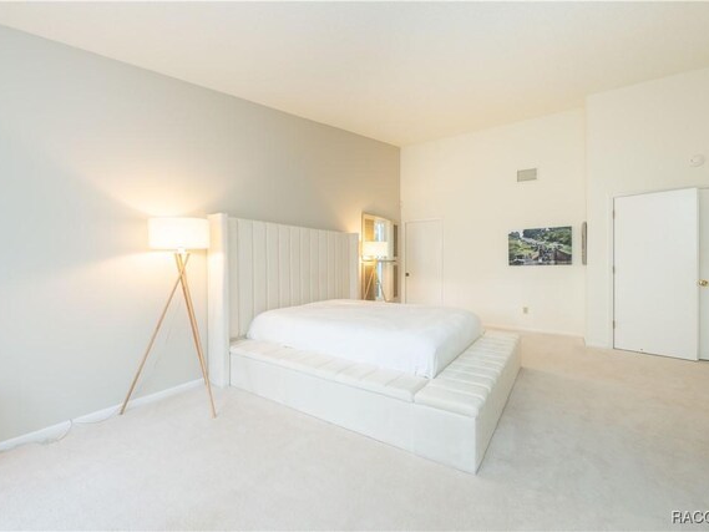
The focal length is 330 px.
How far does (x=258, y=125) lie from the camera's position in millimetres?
3792

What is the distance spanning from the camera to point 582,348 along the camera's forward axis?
4068 mm

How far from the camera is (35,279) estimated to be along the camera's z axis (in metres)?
2.38

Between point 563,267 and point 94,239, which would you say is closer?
point 94,239

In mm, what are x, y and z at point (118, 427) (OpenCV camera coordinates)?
(-1680, 1159, 2452)

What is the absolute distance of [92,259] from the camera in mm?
2634

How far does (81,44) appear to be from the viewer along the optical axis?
2.58 m

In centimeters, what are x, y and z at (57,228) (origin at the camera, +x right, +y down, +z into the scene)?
(-212, -27, 247)

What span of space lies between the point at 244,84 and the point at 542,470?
3.95 meters

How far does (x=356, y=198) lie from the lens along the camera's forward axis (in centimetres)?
517

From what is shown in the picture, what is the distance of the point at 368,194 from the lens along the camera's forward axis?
5398 mm

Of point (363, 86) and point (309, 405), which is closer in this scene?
point (309, 405)

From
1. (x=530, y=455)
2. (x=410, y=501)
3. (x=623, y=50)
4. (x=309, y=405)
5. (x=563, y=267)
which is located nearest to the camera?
(x=410, y=501)

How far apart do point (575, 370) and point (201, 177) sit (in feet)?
13.7

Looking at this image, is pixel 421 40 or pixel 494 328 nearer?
pixel 421 40

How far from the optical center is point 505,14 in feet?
8.18

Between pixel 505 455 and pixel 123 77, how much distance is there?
3.95 metres

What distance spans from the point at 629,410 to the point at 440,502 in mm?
1850

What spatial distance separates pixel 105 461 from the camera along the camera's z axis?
2.03 m

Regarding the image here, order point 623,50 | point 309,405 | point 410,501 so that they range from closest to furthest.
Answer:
point 410,501 → point 309,405 → point 623,50

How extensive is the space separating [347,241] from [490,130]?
2.92m

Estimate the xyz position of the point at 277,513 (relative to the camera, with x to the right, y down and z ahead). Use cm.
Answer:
(-36, 115, 156)

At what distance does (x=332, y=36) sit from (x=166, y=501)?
3.27 m
